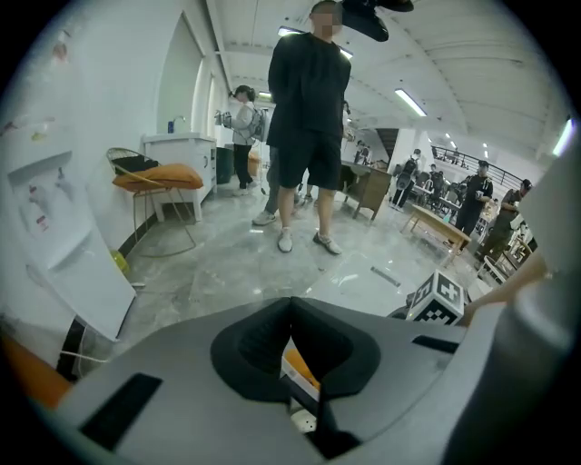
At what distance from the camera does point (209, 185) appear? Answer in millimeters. About 1560 mm.
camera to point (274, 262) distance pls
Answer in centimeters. About 94.0 cm.
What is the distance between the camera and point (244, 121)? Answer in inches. About 55.9 in.
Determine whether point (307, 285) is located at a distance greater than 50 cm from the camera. Yes.
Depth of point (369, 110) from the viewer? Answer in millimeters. About 3535 mm.
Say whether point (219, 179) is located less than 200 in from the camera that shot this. Yes.
